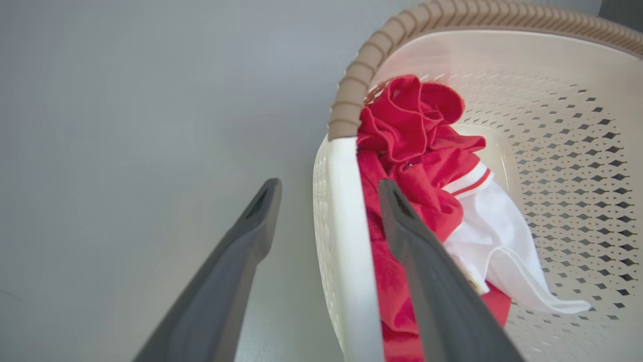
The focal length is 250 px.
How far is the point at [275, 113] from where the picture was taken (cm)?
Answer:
22.0
